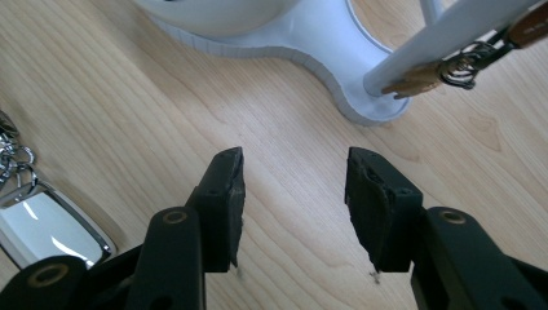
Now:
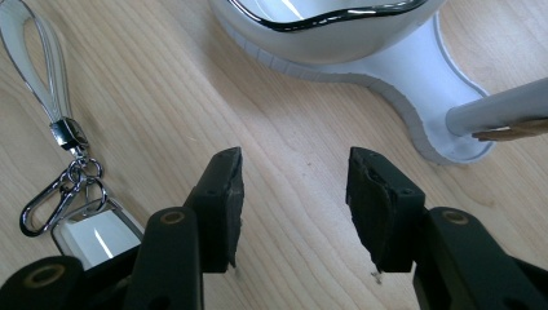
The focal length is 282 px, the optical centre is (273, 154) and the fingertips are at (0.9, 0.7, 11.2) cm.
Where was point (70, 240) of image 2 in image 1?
[4, 226]
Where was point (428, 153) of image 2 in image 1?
[351, 115]
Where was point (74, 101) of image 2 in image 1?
[1, 93]
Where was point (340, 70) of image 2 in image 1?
[258, 43]
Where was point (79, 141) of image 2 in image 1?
[7, 129]
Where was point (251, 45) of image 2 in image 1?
[172, 28]
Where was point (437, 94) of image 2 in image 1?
[353, 60]
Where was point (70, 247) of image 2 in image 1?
[5, 233]
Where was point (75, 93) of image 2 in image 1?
[1, 85]
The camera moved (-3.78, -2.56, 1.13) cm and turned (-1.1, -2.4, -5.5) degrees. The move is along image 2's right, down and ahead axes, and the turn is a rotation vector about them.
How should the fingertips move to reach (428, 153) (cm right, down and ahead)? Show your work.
Match in image 1: (351, 115)
Lens distortion: small
With the camera's turn undone = (351, 115) rotated by (1.1, 2.4, 5.5) degrees = (368, 117)
Parallax in x = 368 - 428 = -60 px
Pixels from centre = 368 - 273 = 95 px
Depth = (focal length × move right - pixels from centre × move ahead) / parallax = (282 × (-3.78) - 95 × 1.13) / (-60) = (-1065.96 - 107.35) / (-60) = -1173.31 / (-60) = 19.6 cm
Right of the camera = (x - centre x) × depth / focal length = (428 - 273) × 19.6 / 282 = 10.8 cm
Down from the camera = (y - centre y) × depth / focal length = (153 - 154) × 19.6 / 282 = -0.1 cm
From the fingertips = (right, down, depth) - fingertips = (10.8, -0.1, 19.6) - (0.9, 0.7, 11.2) = (9.9, -0.8, 8.4) cm
Between the fingers? no
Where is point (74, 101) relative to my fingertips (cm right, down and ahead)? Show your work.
Match in image 1: (1, 93)
Lens distortion: small
With the camera's turn undone = (1, 93) rotated by (1.1, 2.4, 5.5) degrees = (29, 65)
Parallax in x = 29 - 74 = -45 px
Pixels from centre = 29 - 273 = -244 px
Depth = (focal length × move right - pixels from centre × move ahead) / parallax = (282 × (-3.78) - (-244) × 1.13) / (-45) = (-1065.96 - (-275.72)) / (-45) = -790.24 / (-45) = 17.6 cm
Right of the camera ≈ -12.6 cm
Down from the camera ≈ -3.4 cm
From the fingertips = (right, down, depth) - fingertips = (-12.6, -3.4, 17.6) - (0.9, 0.7, 11.2) = (-13.5, -4.1, 6.4) cm
Between the fingers? no
